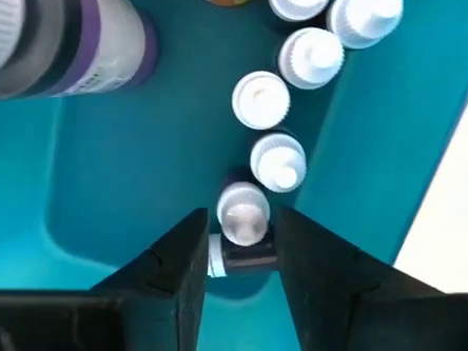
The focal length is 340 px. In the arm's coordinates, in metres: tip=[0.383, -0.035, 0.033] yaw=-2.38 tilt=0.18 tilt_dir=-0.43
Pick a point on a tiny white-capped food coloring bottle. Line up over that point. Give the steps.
Tiny white-capped food coloring bottle: pixel (241, 213)
Going straight down, the gripper lands at: (245, 223)
Gap right in the picture ≈ -0.001 m
Gap up in the picture ≈ 0.003 m
Picture right, in the arm's axes = (cos(yaw), sin(yaw)) = (cos(-2.38), sin(-2.38)) = (-0.724, -0.690)
Picture up, in the arm's axes = (-sin(yaw), cos(yaw)) = (0.690, -0.724)
Move = gap right × picture right + gap up × picture up = -0.001 × (-0.724, -0.690) + 0.003 × (0.690, -0.724) = (0.003, -0.001) m
Goal = tip + move = (0.383, -0.035) + (0.003, -0.001) = (0.386, -0.036) m
Distance to move = √(0.003² + (-0.001)²) = 0.003 m
Lined up before moving (within 0.02 m)? 0.003 < 0.02, so yes
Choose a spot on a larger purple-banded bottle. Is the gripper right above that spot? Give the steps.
Larger purple-banded bottle: pixel (32, 30)
Going straight down, the gripper lands at: (245, 223)
Gap right in the picture ≈ -0.039 m
Gap up in the picture ≈ 0.051 m
Picture right, in the arm's axes = (cos(yaw), sin(yaw)) = (cos(-2.38), sin(-2.38)) = (-0.724, -0.690)
Picture up, in the arm's axes = (-sin(yaw), cos(yaw)) = (0.690, -0.724)
Move = gap right × picture right + gap up × picture up = -0.039 × (-0.724, -0.690) + 0.051 × (0.690, -0.724) = (0.063, -0.010) m
Goal = tip + move = (0.383, -0.035) + (0.063, -0.010) = (0.446, -0.045) m
Distance to move = √(0.063² + (-0.010)²) = 0.064 m
Lined up (within 0.02 m)? 0.064 ≥ 0.02, so no
